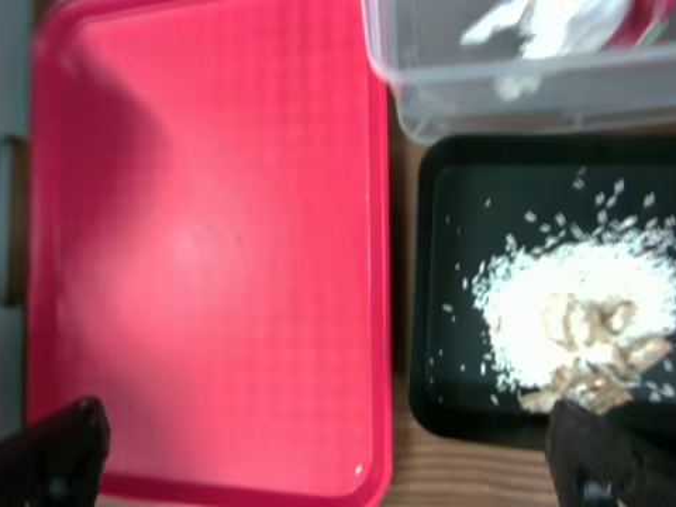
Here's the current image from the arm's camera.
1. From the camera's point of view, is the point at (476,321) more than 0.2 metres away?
Yes.
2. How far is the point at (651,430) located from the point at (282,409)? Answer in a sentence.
The Euclidean distance from the point at (651,430) to the point at (282,409) measures 0.242 metres.
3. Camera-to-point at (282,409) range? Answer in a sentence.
In this image, the depth of the point at (282,409) is roughly 0.338 metres.
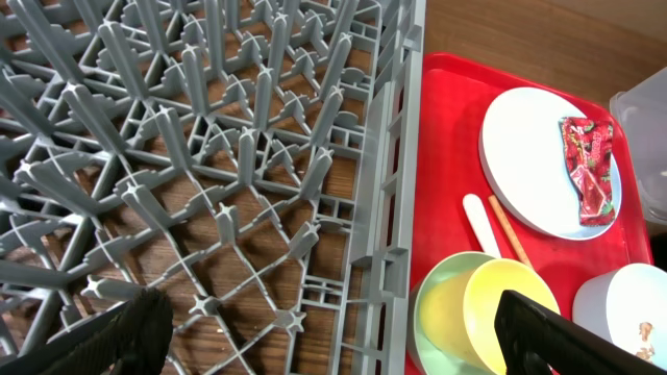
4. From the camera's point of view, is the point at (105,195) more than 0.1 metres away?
Yes.
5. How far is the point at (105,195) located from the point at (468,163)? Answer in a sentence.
The Euclidean distance from the point at (105,195) to the point at (468,163) measures 0.338 metres.
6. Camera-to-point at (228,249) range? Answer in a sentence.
In this image, the depth of the point at (228,249) is roughly 0.273 metres.
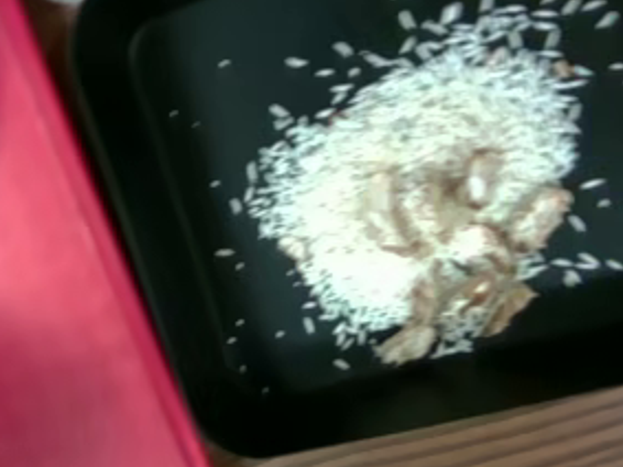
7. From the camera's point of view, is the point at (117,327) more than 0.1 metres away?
Yes.
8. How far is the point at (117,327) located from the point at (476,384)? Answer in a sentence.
The Euclidean distance from the point at (117,327) to the point at (476,384) measures 0.152 metres.
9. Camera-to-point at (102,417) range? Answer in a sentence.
In this image, the depth of the point at (102,417) is roughly 0.317 metres.
